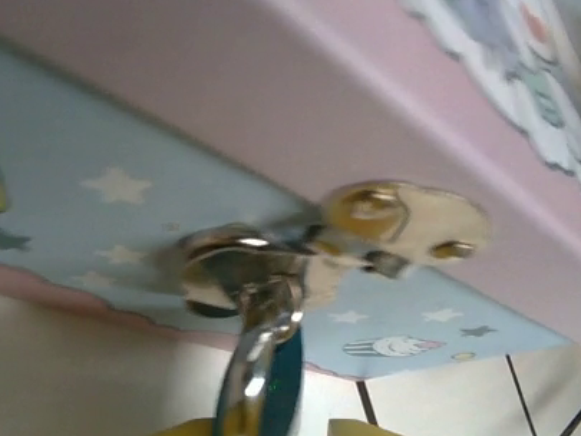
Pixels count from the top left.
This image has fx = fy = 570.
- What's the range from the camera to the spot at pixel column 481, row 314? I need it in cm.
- about 9.3 centimetres
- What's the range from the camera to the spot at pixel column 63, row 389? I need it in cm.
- about 9.1 centimetres
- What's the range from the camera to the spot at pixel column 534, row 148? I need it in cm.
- about 6.3 centimetres
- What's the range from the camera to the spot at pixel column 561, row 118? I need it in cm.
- about 7.7 centimetres
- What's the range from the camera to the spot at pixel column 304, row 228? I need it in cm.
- about 6.2 centimetres
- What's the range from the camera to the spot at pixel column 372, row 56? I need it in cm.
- about 4.2 centimetres
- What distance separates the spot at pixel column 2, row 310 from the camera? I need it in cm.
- about 8.8 centimetres
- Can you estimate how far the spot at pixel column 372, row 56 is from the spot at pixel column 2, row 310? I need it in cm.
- about 7.4 centimetres
